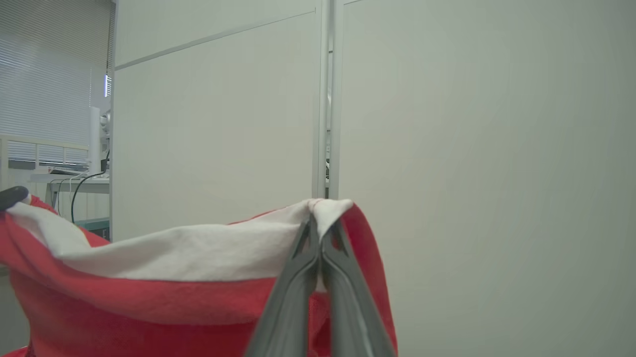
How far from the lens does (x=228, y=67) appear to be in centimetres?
84.6

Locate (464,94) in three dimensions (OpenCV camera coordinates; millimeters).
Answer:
(328, -188, 562)

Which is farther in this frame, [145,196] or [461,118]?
[145,196]

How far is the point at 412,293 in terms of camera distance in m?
0.572

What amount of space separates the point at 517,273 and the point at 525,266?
21 mm

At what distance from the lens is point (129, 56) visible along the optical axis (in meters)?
1.066

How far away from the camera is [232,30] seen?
84.6 centimetres

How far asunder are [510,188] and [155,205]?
44.01 inches

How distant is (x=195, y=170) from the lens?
866mm

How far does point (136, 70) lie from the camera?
1.040m

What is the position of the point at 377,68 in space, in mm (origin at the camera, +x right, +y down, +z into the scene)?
(153, -282, 651)

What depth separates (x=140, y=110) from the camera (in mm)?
1010

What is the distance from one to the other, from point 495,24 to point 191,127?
0.921 metres

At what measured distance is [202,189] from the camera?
33.37 inches

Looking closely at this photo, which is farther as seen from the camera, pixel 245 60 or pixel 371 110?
pixel 245 60

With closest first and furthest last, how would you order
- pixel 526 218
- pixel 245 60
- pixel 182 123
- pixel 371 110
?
pixel 526 218 → pixel 371 110 → pixel 245 60 → pixel 182 123

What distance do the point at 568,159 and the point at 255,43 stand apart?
0.868m

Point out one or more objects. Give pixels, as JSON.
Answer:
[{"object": "desk", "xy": [68, 177]}]
